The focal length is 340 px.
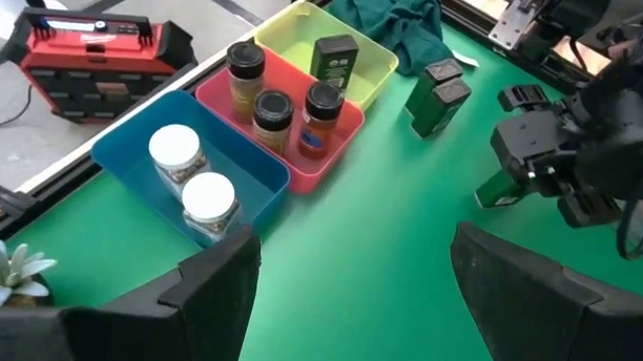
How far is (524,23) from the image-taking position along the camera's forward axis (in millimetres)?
678

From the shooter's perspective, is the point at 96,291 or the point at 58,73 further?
the point at 58,73

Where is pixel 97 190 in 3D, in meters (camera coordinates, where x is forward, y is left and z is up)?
(0.411, 0.272, -0.012)

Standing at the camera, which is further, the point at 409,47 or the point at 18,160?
the point at 18,160

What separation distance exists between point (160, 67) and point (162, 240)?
3.186 feet

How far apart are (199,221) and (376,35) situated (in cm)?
43.3

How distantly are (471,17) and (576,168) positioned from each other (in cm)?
52.0

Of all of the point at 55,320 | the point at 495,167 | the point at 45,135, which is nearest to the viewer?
the point at 55,320

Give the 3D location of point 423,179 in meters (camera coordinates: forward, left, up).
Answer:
(0.493, -0.149, 0.001)

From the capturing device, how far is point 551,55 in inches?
25.46

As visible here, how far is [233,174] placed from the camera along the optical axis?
17.79 inches

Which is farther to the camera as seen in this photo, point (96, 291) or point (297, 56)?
point (297, 56)

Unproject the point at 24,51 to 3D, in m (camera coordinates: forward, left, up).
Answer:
(1.103, 0.965, 0.418)

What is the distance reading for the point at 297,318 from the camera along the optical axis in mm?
378

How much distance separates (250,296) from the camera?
93 mm

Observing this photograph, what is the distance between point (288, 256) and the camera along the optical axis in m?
0.409

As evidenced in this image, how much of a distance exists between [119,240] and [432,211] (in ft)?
1.296

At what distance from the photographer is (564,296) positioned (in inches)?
2.39

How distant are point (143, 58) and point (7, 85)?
2.613 ft

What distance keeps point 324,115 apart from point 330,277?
0.192 m

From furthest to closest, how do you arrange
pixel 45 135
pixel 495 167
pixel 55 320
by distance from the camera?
pixel 45 135
pixel 495 167
pixel 55 320

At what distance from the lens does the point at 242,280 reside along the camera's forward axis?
0.086 metres

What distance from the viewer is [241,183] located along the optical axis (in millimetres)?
448
